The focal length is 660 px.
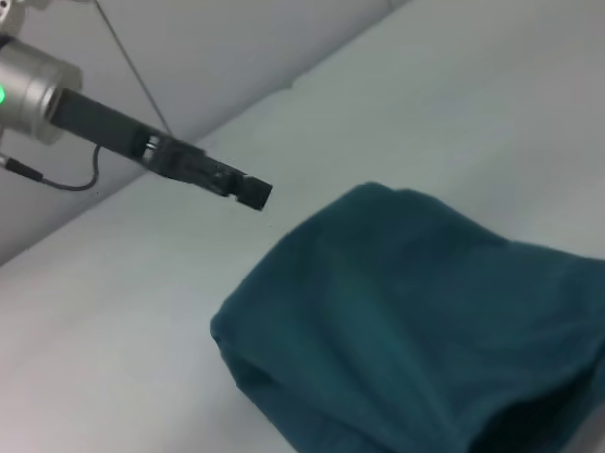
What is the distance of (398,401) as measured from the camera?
393 mm

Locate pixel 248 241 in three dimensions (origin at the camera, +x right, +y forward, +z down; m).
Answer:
(-0.052, 0.632, 0.015)

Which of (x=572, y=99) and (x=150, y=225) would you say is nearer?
(x=572, y=99)

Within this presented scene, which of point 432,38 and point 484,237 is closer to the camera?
point 484,237

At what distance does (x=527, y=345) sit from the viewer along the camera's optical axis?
1.325ft

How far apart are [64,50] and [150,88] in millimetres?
110

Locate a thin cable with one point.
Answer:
(133, 70)

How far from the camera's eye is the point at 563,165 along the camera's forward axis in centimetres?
53.4

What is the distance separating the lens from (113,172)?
33.21 inches

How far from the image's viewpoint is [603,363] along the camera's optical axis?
375mm

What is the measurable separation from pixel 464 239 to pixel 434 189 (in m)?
0.086

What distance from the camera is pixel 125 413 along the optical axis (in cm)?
50.4

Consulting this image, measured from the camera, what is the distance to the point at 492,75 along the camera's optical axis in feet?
2.337

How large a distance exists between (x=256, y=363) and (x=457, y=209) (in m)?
0.210

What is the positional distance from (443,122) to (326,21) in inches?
12.80

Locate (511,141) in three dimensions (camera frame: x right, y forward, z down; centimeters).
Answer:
(18.7, 58.9, -7.6)

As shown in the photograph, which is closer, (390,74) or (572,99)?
(572,99)

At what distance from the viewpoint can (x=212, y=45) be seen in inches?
33.26
